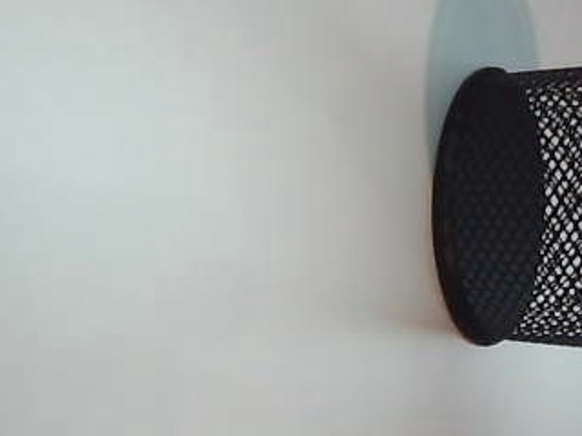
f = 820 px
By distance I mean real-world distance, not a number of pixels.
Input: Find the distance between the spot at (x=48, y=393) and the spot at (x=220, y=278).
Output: Around 0.043 m
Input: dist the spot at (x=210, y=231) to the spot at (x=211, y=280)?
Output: Around 0.009 m
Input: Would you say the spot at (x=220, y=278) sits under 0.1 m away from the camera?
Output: No
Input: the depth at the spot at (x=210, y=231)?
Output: Around 0.147 m
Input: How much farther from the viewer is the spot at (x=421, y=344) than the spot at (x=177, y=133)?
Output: Around 0.084 m
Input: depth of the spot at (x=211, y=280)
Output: Around 0.148 m
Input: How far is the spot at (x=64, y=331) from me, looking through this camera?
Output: Around 0.118 m
